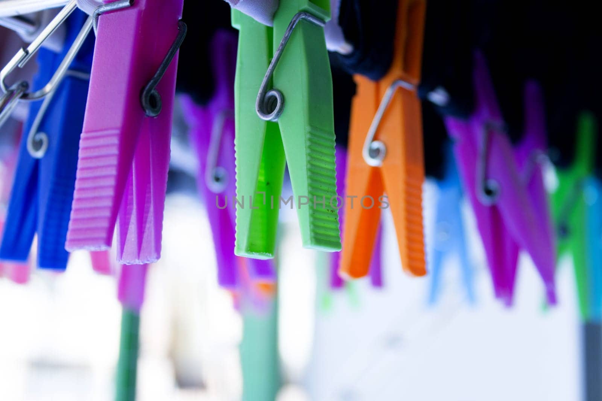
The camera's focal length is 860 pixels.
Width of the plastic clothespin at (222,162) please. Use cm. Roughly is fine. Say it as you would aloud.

One centimetre

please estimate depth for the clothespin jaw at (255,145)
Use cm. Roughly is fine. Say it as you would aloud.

Twenty centimetres

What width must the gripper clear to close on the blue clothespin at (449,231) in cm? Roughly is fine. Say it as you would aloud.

One centimetre

